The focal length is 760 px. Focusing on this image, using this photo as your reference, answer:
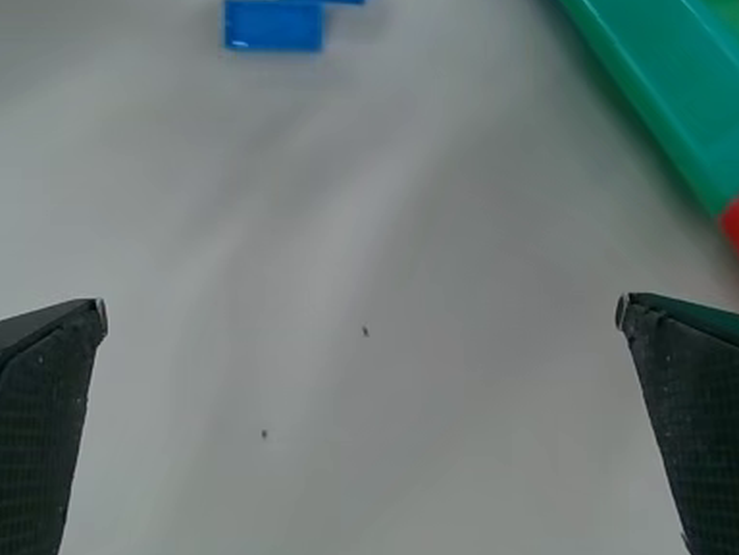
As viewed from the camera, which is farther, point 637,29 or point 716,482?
point 637,29

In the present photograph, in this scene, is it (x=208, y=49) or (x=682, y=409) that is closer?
(x=682, y=409)

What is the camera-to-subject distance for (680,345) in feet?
0.297

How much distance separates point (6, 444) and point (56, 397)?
1.3cm

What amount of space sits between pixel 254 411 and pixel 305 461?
1.7cm

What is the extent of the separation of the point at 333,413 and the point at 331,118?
10.1cm

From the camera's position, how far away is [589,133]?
0.236 metres

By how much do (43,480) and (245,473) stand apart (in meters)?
0.096

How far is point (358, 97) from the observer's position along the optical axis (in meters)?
0.245

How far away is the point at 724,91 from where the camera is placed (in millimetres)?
187

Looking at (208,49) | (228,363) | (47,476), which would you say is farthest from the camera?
(208,49)

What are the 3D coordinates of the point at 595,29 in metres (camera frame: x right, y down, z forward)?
(0.062, -0.069, 0.211)

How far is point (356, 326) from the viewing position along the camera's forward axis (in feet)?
0.639

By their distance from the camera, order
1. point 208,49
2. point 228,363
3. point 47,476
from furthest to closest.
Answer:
1. point 208,49
2. point 228,363
3. point 47,476

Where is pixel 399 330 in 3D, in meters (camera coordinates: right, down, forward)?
(0.007, 0.013, 0.195)

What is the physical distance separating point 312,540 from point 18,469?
10.1 cm

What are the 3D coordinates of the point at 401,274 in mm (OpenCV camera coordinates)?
(8, -1, 205)

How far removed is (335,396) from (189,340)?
0.131 feet

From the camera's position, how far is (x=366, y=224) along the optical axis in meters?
0.215

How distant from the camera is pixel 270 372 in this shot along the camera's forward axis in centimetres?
18.6

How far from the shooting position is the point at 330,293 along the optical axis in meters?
0.201

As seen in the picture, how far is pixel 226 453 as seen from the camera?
174 millimetres

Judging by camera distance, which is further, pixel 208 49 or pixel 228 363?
pixel 208 49
